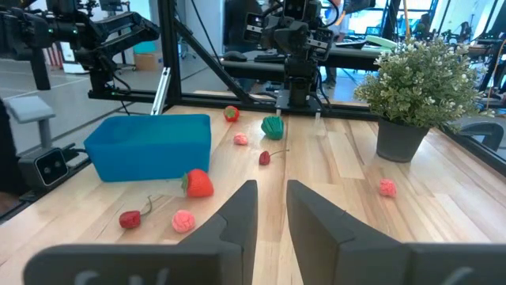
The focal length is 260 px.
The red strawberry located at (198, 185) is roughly 4.0 cm across.
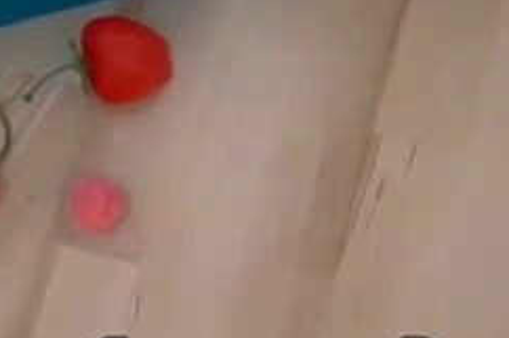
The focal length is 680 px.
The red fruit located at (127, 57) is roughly 4.0 cm across.
